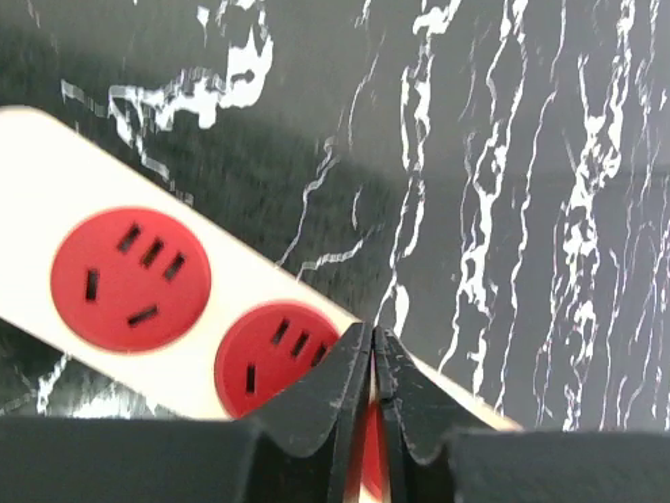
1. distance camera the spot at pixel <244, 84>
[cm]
Approximately 19.7 cm.
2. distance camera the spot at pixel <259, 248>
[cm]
Approximately 20.5 cm.
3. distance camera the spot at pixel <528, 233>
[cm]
Approximately 31.0 cm.
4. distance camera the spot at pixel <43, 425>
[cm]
Approximately 3.6 cm.
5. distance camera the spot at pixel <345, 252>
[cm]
Approximately 22.9 cm.
